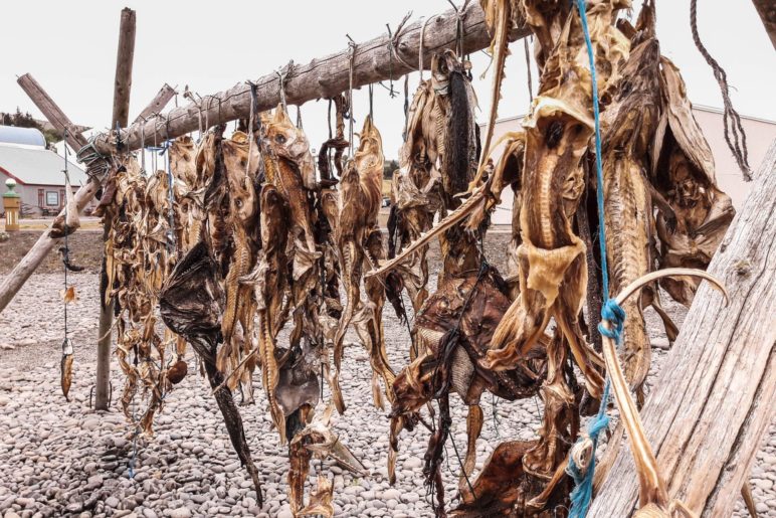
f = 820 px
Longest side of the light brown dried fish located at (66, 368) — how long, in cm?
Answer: It comes to about 28.3 centimeters.
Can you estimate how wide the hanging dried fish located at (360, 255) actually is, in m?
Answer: The hanging dried fish located at (360, 255): about 0.111 meters.
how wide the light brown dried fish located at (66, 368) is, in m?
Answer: Maybe 0.056 meters.
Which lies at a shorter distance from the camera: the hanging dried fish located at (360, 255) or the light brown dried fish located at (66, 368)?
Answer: The hanging dried fish is the nearer one.
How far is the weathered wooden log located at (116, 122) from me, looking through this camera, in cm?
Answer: It's about 399.7 centimeters away.
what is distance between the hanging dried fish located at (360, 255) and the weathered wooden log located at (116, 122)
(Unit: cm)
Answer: Somewhere around 223.5 centimeters.
